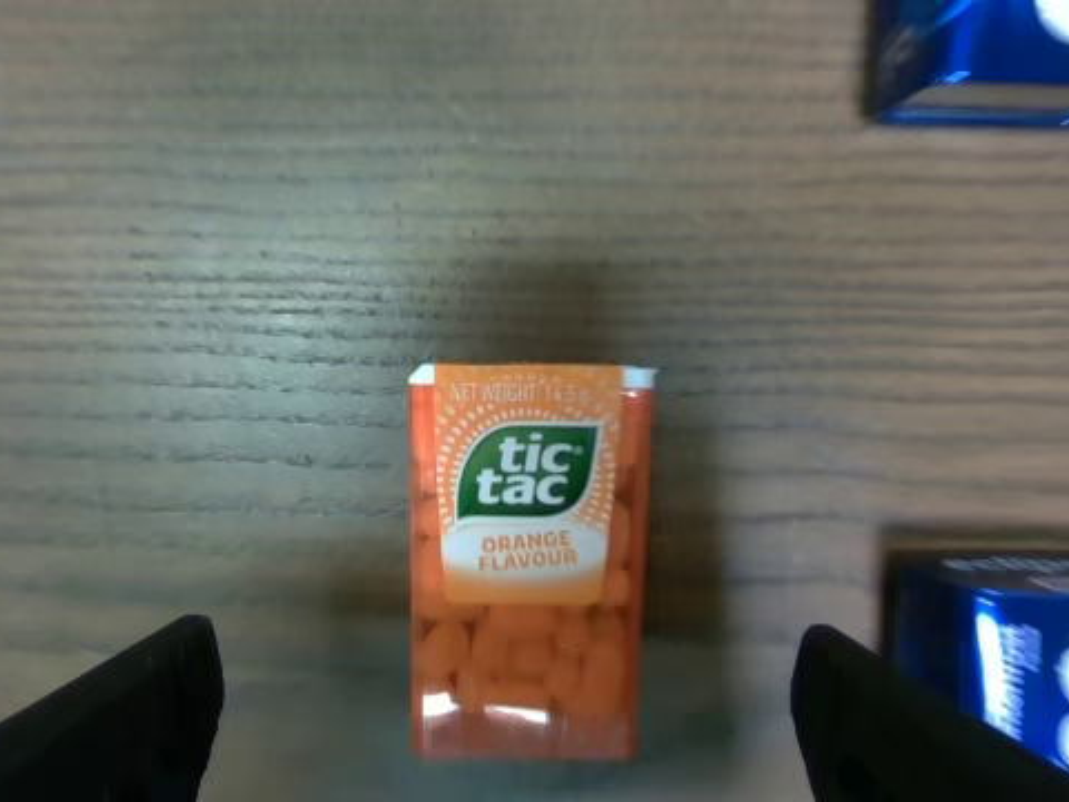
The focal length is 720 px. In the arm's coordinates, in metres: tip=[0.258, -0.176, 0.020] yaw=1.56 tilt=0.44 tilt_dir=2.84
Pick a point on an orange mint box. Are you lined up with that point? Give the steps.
Orange mint box: at (526, 564)
Where the gripper would land: (493, 665)
Gap right in the image ~ 0.004 m
Gap up in the image ~ 0.014 m
Image right, in the arm's axes = (cos(yaw), sin(yaw)) = (cos(1.56), sin(1.56)) = (0.011, 1.000)
Image up, in the arm's axes = (-sin(yaw), cos(yaw)) = (-1.000, 0.011)
Move = gap right * image right + gap up * image up = 0.004 * (0.011, 1.000) + 0.014 * (-1.000, 0.011) = (-0.014, 0.004) m
Target = tip + move = (0.258, -0.176) + (-0.014, 0.004) = (0.244, -0.172) m
Distance to move = sqrt((-0.014)**2 + 0.004**2) = 0.015 m
Lined up (within 0.02 m)? 0.015 < 0.02, so yes
